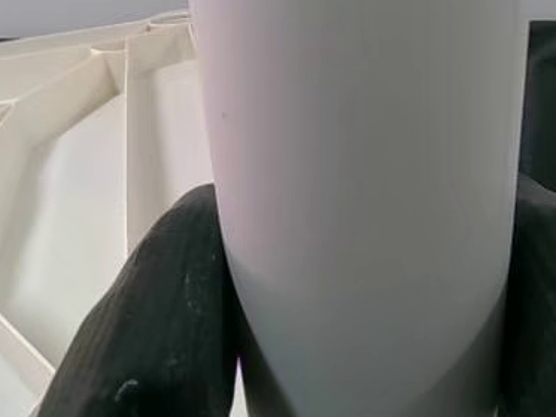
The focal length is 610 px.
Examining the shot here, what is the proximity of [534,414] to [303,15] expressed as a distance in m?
0.05

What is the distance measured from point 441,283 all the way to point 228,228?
0.02 m

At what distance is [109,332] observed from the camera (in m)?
0.06

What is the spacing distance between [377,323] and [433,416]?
0.051ft

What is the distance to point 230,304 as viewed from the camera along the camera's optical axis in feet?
0.24

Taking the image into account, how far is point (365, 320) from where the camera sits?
0.207ft

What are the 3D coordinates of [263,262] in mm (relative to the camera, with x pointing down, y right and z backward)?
(6, -2, -65)

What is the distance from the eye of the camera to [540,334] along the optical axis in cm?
6.5

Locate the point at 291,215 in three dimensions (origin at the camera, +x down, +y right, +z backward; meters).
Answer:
(0.001, 0.001, -0.061)

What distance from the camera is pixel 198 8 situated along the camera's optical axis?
0.06 metres

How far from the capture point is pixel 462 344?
67 millimetres

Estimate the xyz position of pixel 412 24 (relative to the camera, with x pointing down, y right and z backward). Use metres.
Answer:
(-0.017, 0.012, -0.053)

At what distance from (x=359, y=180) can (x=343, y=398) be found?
2.7 cm

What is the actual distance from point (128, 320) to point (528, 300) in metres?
0.04

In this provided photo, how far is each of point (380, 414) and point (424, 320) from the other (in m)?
0.01

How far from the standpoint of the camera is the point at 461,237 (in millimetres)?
61

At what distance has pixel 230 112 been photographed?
0.06 metres

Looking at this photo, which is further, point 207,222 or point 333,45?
point 207,222

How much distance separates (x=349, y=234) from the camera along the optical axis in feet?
0.19
